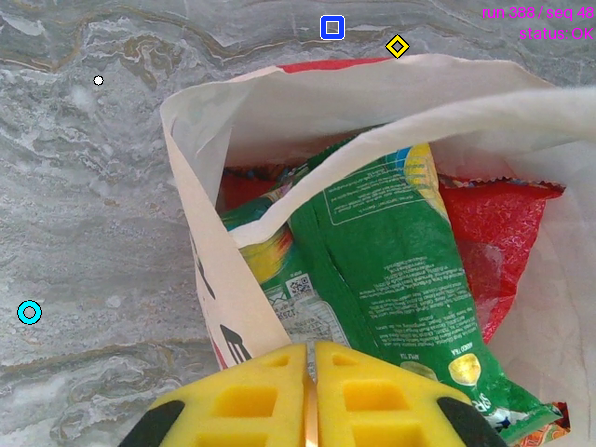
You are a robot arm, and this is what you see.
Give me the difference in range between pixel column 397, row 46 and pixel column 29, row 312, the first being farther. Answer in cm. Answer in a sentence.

Depth-wise, pixel column 397, row 46 exceeds pixel column 29, row 312 by 13.6cm.

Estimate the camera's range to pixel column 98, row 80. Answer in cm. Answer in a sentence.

The camera is separated from pixel column 98, row 80 by 30.8cm.

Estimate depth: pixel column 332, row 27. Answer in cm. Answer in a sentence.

The distance from the camera to pixel column 332, row 27 comes out to 38.9cm.

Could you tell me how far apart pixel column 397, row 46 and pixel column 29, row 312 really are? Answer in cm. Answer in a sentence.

The direct distance between pixel column 397, row 46 and pixel column 29, row 312 works out to 44.1cm.

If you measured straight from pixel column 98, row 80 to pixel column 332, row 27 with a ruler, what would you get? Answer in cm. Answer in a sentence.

Pixel column 98, row 80 and pixel column 332, row 27 are 23.9cm apart.

